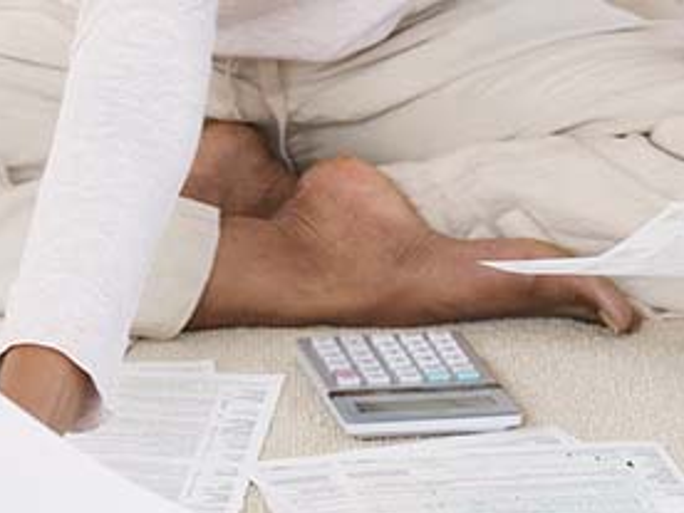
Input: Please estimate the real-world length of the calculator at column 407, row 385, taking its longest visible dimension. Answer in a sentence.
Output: Physically, the calculator at column 407, row 385 is about 0.14 m in length.
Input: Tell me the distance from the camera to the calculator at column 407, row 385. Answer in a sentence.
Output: Seen from the camera, the calculator at column 407, row 385 lies at a depth of 2.11 m.
